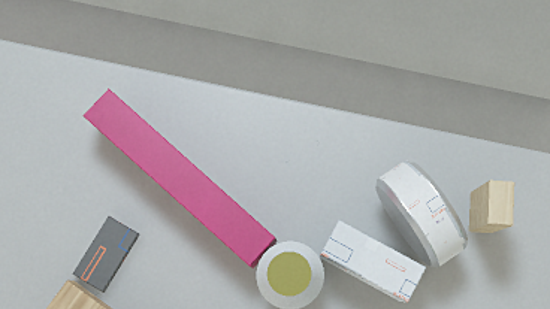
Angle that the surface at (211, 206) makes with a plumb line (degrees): 90
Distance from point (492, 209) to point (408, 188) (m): 0.06
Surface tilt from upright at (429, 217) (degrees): 82
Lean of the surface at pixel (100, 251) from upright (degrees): 90
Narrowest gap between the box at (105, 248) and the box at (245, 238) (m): 0.04
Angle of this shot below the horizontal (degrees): 81
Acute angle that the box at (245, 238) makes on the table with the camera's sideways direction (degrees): 42
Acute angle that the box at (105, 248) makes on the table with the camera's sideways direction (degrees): 59
